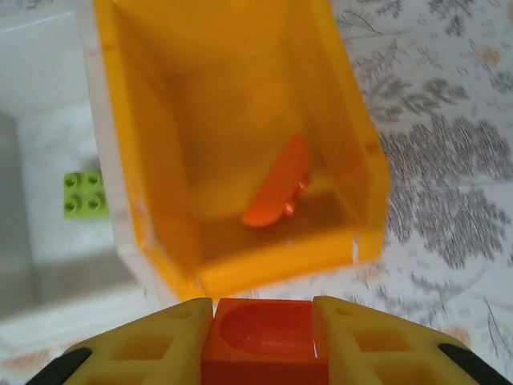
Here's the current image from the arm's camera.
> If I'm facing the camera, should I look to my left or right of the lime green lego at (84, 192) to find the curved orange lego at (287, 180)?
Left
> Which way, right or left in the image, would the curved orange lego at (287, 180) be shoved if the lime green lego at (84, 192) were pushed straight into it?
Right
